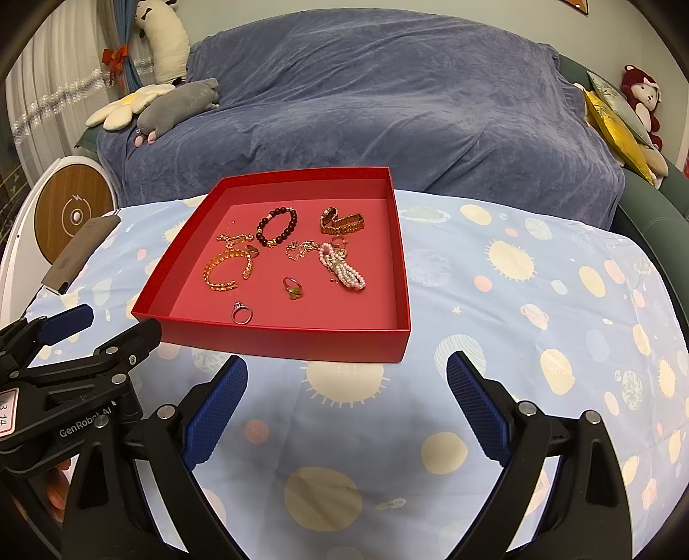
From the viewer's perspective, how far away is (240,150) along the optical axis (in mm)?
743

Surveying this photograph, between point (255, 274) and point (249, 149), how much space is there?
657 millimetres

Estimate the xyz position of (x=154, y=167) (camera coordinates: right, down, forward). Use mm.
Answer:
(-758, -445, 785)

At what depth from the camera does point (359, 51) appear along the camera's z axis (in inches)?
31.81

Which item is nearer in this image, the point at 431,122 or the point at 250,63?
the point at 431,122

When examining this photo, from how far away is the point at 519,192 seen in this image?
0.671 meters

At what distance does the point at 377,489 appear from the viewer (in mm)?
137

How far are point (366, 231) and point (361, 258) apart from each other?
0.147 ft

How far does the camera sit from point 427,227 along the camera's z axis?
0.311 m

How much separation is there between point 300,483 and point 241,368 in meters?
0.112

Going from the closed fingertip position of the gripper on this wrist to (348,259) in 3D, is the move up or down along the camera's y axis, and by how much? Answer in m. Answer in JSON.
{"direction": "up", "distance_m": 0.057}

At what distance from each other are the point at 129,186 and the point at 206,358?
3.749ft

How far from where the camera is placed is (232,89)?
100.8 centimetres

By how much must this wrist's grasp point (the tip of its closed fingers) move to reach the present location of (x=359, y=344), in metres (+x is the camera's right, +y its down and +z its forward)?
(0.009, 0.008, 0.049)

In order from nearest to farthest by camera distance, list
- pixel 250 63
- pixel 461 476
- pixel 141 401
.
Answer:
pixel 461 476 < pixel 141 401 < pixel 250 63

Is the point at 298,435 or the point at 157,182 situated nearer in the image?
the point at 298,435

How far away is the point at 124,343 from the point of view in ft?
0.320

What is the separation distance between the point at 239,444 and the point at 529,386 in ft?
0.784

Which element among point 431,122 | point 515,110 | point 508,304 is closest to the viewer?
point 508,304

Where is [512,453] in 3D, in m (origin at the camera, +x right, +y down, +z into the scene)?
(0.043, 0.045, 0.046)

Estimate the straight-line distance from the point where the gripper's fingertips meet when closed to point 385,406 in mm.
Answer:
82

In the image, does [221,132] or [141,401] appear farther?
[221,132]

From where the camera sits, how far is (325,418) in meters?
0.175

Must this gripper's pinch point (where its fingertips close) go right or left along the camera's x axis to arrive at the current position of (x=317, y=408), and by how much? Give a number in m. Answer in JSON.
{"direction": "left", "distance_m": 0.022}

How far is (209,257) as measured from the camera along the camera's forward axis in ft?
0.971

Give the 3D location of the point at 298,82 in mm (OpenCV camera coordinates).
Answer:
(-199, -846, 900)

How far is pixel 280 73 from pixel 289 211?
1019mm
